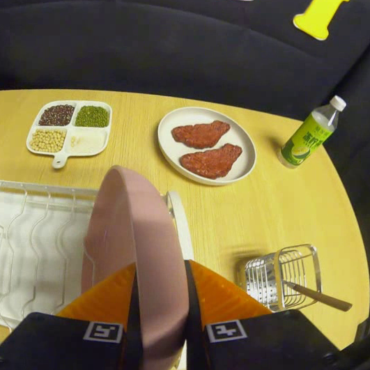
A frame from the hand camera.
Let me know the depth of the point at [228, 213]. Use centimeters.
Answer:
37.8
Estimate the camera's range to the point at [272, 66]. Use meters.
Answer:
0.550
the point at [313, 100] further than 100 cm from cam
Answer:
no
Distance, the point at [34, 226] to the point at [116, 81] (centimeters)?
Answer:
44.6
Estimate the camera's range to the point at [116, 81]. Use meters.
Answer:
0.507
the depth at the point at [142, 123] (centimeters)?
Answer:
44.1
